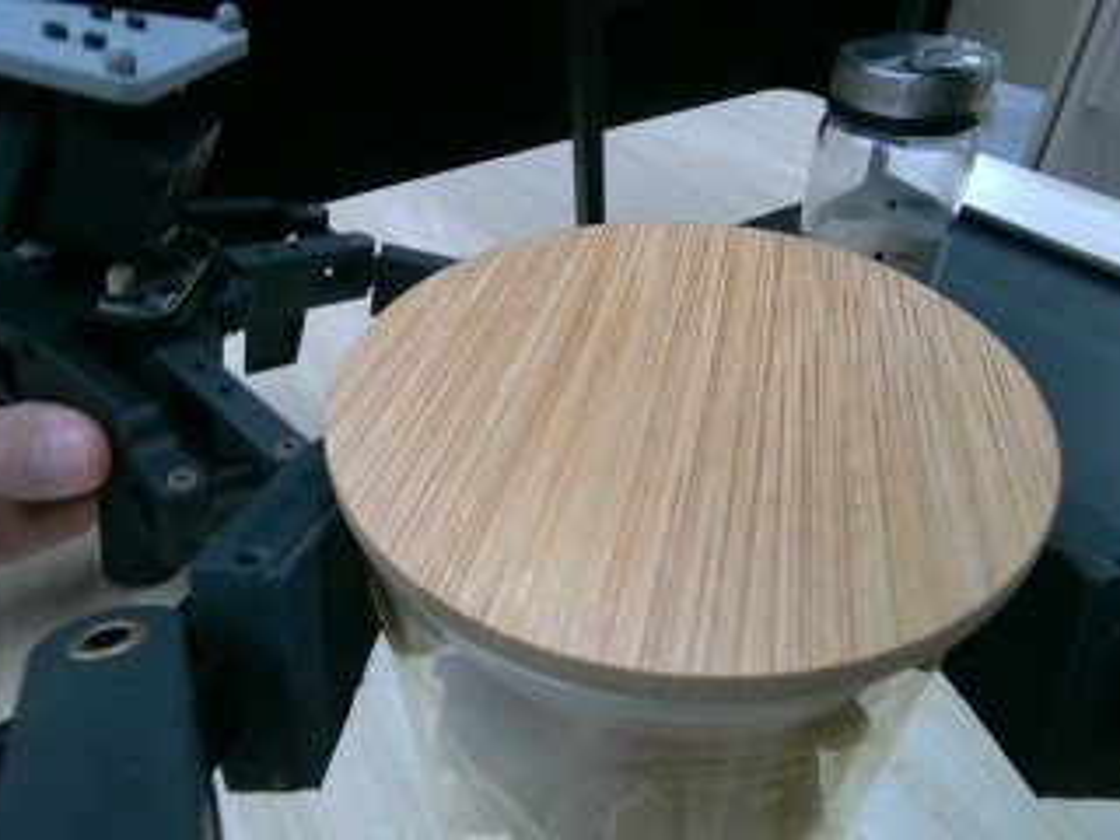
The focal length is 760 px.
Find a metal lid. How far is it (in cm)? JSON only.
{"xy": [904, 78], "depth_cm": 25.4}
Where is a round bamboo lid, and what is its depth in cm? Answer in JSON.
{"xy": [694, 446], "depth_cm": 6.3}
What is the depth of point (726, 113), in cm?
56.8
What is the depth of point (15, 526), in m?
0.203
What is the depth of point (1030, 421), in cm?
6.6
